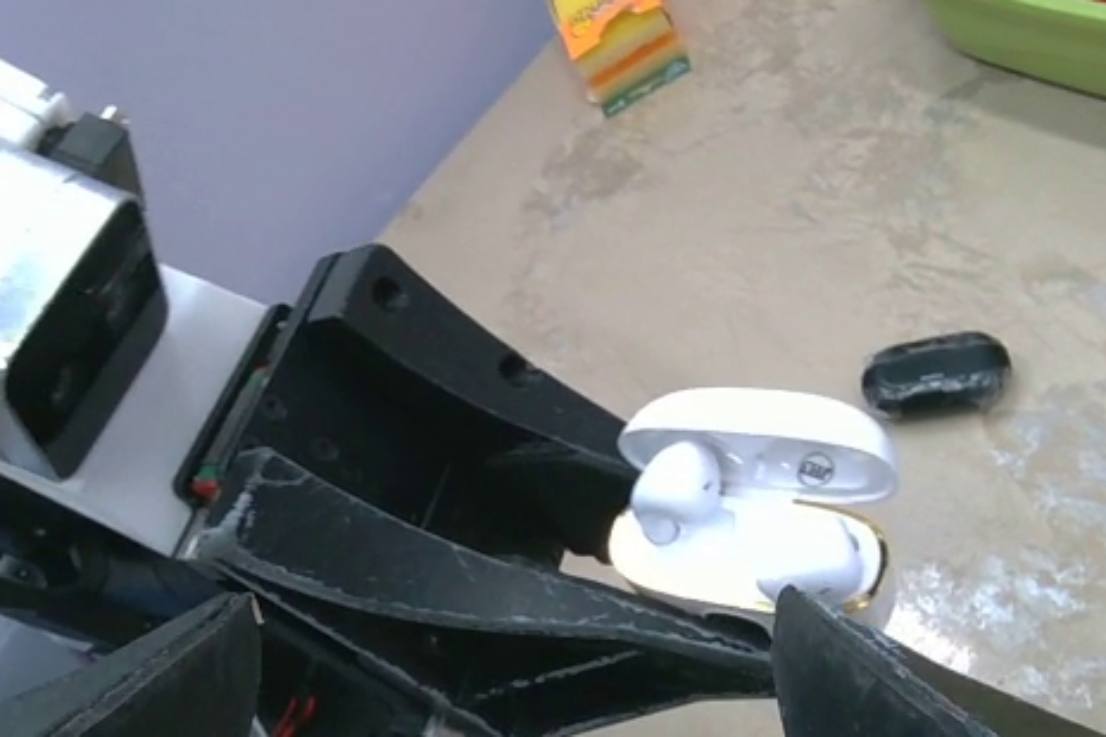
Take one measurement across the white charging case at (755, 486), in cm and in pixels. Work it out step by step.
True size ≈ 4.2 cm
Endpoints: (744, 617), (764, 390)
Apparent size = √((764 - 744)² + (617 - 390)²) = 228 px
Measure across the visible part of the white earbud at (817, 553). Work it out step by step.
True size ≈ 1.7 cm
Endpoints: (759, 553), (859, 553)
Apparent size = 859 - 759 = 100 px
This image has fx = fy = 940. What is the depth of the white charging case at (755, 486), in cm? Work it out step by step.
Distance from the camera = focal length × true size / apparent size = 940 × 4.2 / 228 = 17.3 cm
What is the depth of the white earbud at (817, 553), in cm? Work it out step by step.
Distance from the camera = focal length × true size / apparent size = 940 × 1.7 / 100 = 16.0 cm
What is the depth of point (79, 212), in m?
0.145
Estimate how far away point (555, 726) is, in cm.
21.9
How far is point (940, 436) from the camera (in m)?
0.453
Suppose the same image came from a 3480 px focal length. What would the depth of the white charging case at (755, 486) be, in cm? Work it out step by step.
Distance from the camera = focal length × true size / apparent size = 3480 × 4.2 / 228 = 64.1 cm
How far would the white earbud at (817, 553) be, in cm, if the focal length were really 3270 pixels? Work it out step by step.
Distance from the camera = focal length × true size / apparent size = 3270 × 1.7 / 100 = 55.6 cm
